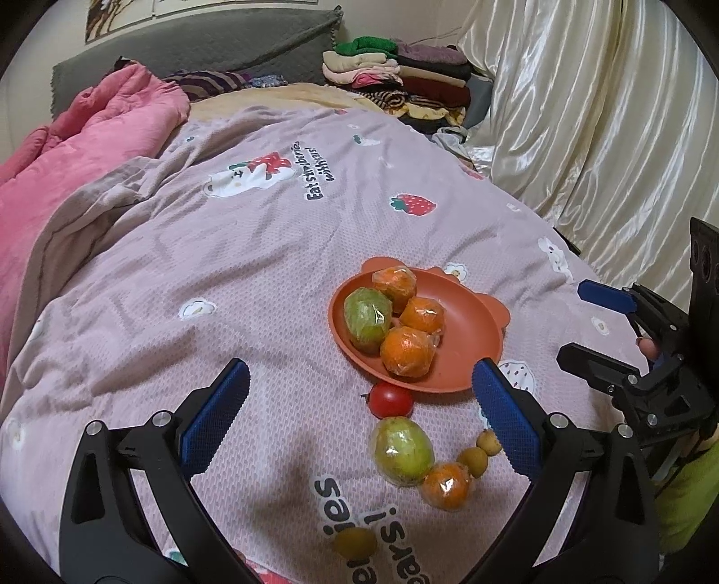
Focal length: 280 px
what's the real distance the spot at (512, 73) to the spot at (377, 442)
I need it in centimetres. 181.1
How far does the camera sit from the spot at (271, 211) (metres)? 0.327
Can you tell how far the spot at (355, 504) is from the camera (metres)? 0.142
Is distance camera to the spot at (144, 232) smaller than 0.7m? yep
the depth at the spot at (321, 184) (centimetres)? 40.1
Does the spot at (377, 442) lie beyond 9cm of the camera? yep
